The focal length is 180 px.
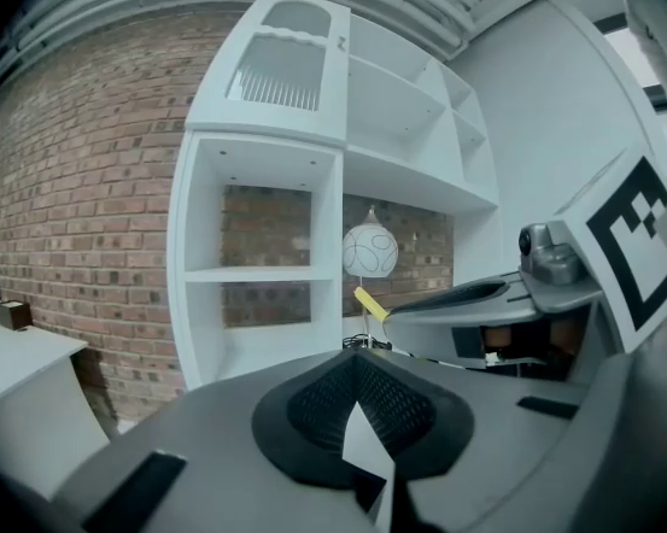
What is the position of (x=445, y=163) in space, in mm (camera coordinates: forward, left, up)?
(492, -372, 349)

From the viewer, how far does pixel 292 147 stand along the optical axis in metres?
0.298

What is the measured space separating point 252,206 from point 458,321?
0.617 meters

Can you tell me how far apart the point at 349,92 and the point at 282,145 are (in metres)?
0.398

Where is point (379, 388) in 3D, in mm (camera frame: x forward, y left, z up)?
(81, -22, -62)

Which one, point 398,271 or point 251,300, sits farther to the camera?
point 398,271

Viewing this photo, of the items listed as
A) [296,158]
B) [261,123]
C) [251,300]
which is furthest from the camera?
[251,300]

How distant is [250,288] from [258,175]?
344mm

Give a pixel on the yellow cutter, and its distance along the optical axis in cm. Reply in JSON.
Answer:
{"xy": [372, 305], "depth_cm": 15.1}

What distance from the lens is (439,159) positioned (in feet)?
1.680

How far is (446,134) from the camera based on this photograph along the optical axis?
466 mm

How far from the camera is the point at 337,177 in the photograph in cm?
33.0

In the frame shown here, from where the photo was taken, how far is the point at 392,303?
747 millimetres

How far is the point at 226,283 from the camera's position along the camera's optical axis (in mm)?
543

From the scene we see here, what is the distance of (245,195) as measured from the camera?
1.786 feet

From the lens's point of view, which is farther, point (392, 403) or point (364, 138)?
point (364, 138)

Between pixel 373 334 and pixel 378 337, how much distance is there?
0.019 m

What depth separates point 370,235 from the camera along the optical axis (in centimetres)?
36.2
